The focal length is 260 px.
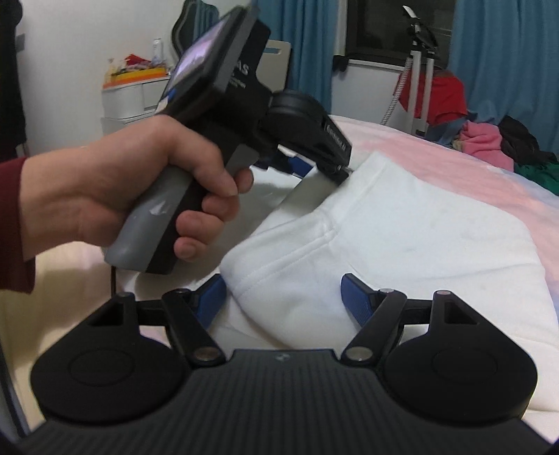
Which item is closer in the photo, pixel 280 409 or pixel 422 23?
pixel 280 409

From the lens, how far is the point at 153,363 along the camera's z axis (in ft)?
0.160

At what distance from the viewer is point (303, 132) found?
0.155 m

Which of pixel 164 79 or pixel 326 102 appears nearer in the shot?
pixel 164 79

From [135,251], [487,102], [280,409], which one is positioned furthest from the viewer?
[487,102]

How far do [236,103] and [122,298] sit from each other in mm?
107

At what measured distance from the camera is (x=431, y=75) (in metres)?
0.945

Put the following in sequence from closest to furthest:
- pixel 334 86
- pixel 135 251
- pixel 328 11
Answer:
1. pixel 135 251
2. pixel 328 11
3. pixel 334 86

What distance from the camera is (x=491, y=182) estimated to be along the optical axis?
36.4cm

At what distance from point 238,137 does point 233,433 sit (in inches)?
5.83

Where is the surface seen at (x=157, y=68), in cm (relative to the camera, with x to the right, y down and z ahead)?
(-66.7, -79.8, 107.8)

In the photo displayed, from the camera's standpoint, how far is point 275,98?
0.139 m

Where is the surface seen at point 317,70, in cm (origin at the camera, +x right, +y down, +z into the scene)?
(23.6, -104.4, 159.1)

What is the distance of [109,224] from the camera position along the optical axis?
12.7 cm

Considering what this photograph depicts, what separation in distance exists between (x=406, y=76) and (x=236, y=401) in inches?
50.56

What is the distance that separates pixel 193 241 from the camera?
0.147m

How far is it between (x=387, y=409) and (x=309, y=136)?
5.90 inches

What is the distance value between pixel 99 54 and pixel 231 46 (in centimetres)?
168.4

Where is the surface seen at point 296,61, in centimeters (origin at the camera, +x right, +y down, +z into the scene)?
(9.1, -117.7, 168.2)

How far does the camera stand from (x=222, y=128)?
0.473 feet

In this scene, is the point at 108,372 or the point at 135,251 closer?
the point at 108,372

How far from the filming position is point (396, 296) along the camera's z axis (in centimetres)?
8.8

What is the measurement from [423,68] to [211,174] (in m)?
1.308
